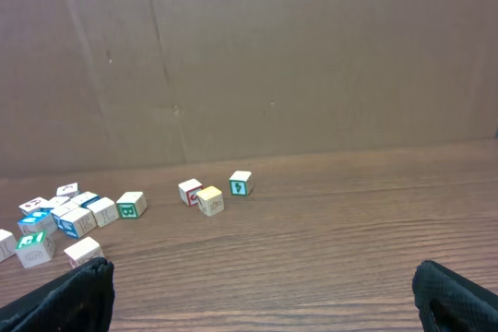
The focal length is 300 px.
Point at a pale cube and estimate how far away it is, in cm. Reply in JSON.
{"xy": [211, 203], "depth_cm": 45.0}
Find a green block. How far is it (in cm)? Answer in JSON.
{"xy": [127, 208], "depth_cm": 45.9}
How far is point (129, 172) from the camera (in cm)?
62.2
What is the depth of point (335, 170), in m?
0.558
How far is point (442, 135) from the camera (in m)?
0.630
